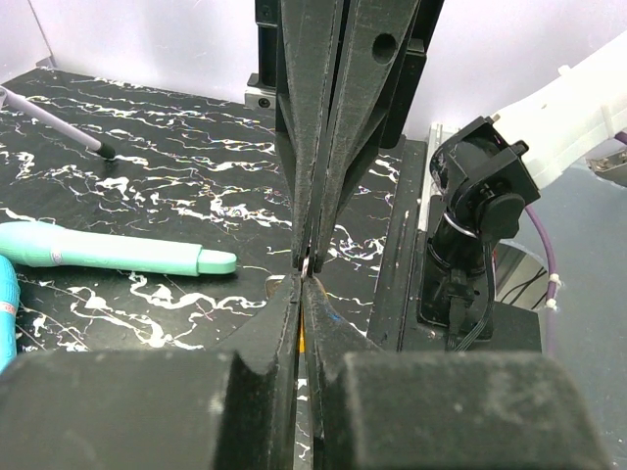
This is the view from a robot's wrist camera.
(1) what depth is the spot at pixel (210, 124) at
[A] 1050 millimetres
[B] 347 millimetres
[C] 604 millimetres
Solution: C
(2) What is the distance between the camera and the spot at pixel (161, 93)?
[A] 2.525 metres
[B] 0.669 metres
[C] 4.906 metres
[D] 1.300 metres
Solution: B
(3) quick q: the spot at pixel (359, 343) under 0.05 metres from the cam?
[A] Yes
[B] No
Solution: B
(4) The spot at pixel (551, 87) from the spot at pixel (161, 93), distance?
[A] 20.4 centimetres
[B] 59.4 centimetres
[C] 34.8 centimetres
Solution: B
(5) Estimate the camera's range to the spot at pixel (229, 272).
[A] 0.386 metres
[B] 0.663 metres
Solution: A
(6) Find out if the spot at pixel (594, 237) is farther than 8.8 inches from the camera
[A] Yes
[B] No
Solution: A
